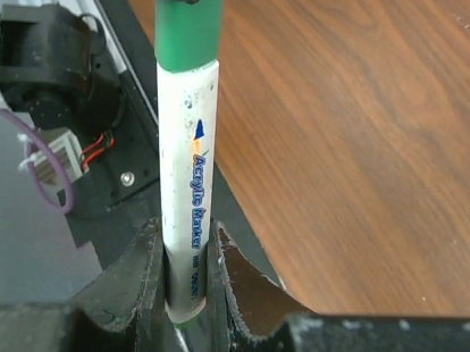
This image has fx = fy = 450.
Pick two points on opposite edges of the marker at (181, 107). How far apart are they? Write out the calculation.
Physical size ≈ 1.3 cm
Opposite edges: (159, 106), (216, 110)
Apparent size = √((216 − 159)² + (110 − 106)²) = 57 px
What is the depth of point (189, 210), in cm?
11.3
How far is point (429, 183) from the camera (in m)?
0.346
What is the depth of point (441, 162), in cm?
34.7
